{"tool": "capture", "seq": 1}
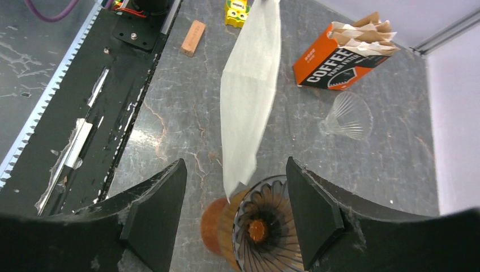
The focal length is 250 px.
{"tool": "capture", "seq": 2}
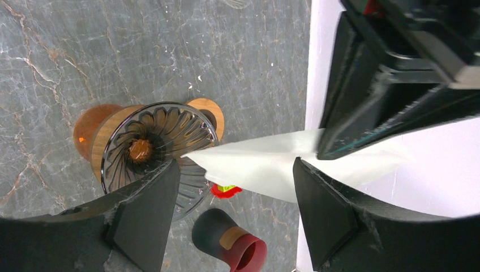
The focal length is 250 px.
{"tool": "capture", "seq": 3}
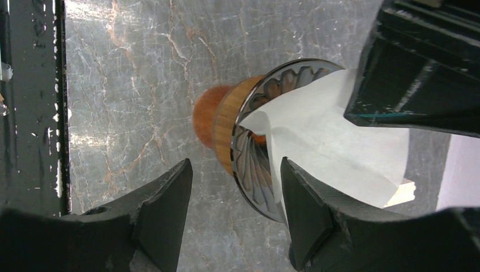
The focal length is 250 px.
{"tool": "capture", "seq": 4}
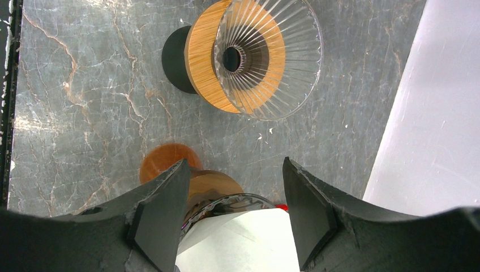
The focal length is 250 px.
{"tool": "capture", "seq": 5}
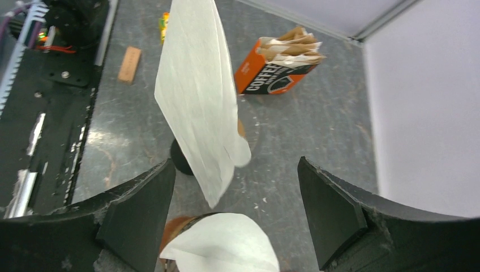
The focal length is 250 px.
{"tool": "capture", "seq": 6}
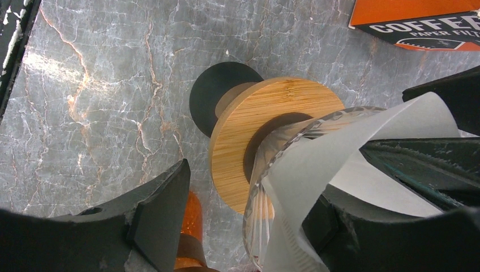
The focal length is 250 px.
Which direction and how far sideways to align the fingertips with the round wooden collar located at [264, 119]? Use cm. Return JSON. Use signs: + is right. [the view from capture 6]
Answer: {"right_cm": 1.7}
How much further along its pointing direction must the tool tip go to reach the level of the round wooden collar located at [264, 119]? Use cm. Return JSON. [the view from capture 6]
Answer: {"result_cm": 1.6}
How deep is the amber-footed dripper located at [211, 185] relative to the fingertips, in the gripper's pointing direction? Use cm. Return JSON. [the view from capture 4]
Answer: {"result_cm": 3.6}
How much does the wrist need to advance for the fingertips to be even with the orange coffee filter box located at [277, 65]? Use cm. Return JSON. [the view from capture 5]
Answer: {"result_cm": 30.7}
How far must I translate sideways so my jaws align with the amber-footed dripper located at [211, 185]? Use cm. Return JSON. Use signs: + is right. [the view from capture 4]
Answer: {"right_cm": -2.5}
